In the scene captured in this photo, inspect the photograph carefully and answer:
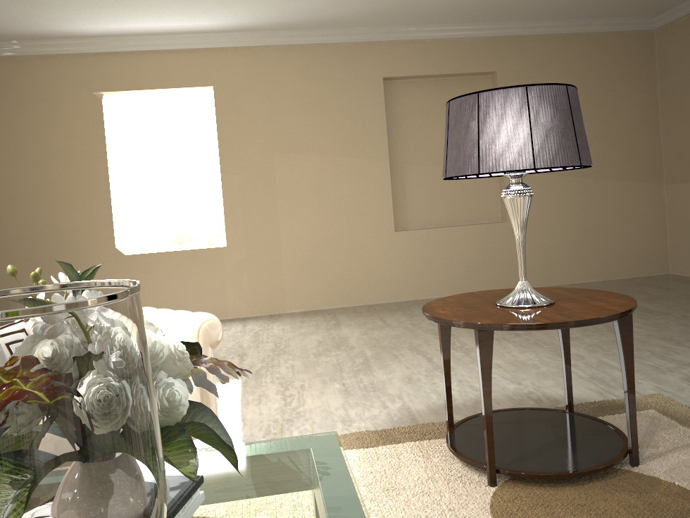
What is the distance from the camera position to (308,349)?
3.92 metres

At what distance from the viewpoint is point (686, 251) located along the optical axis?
18.3 feet

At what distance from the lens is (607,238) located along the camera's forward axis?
18.7 ft

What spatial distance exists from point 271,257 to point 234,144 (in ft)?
3.28

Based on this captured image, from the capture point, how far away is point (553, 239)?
18.5 feet

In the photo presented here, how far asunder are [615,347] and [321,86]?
314cm

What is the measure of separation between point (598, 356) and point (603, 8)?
3.39 metres

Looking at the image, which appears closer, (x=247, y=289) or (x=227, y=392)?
(x=227, y=392)

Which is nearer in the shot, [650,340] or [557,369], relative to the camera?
[557,369]

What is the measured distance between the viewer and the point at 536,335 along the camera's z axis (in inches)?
149

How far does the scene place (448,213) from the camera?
5624 mm

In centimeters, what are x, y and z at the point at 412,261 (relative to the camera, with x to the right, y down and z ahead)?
(59, 2, 546)

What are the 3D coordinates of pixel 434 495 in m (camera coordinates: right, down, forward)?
(0.26, 0.69, 1.86)

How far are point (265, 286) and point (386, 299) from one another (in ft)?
3.43

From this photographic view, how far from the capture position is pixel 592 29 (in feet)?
18.1

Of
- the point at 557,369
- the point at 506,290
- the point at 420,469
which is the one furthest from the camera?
the point at 557,369

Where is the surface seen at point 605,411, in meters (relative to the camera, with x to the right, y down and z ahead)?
(0.99, 0.58, 2.42)

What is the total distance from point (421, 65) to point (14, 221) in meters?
3.60

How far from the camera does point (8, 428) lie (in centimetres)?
51

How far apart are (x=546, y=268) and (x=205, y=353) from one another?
4.22 meters

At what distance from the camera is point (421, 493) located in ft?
6.17

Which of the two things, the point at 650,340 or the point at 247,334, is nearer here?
the point at 650,340

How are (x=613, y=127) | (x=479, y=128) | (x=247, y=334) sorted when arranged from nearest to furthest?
(x=479, y=128)
(x=247, y=334)
(x=613, y=127)
